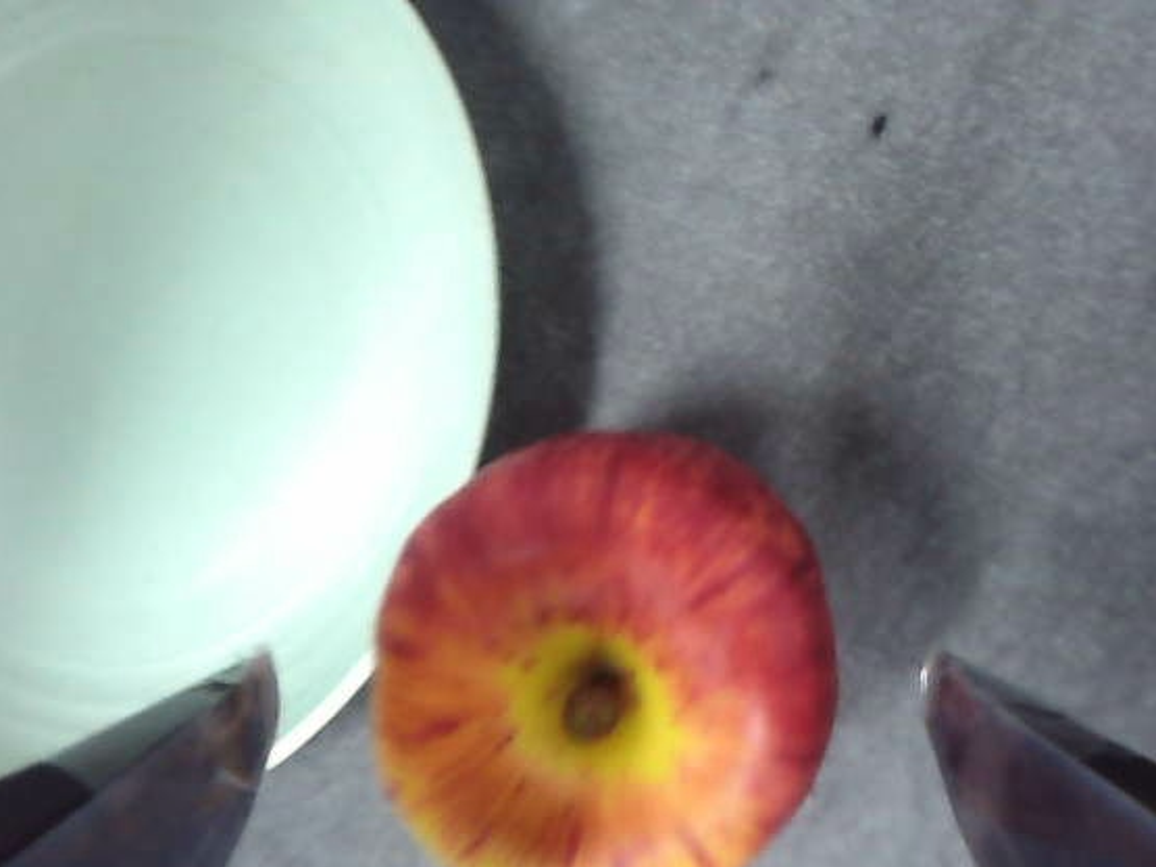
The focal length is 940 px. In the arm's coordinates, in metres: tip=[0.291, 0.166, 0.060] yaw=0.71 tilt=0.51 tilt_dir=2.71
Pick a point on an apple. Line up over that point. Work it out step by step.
Apple: at (607, 672)
Where the gripper would land: (607, 678)
Offset right in the picture ≈ 0.003 m
Offset up in the picture ≈ 0.002 m
Picture right, in the arm's axes = (cos(yaw), sin(yaw)) = (cos(0.71), sin(0.71)) = (0.758, 0.652)
Picture up, in the arm's axes = (-sin(yaw), cos(yaw)) = (-0.652, 0.758)
Move = offset right × picture right + offset up × picture up = 0.003 × (0.758, 0.652) + 0.002 × (-0.652, 0.758) = (0.001, 0.003) m
Target = tip + move = (0.291, 0.166) + (0.001, 0.003) = (0.292, 0.169) m
Length of the move = √(0.001² + 0.003²) = 0.003 m
Lined up already (within 0.02 m)? 0.003 < 0.02, so yes
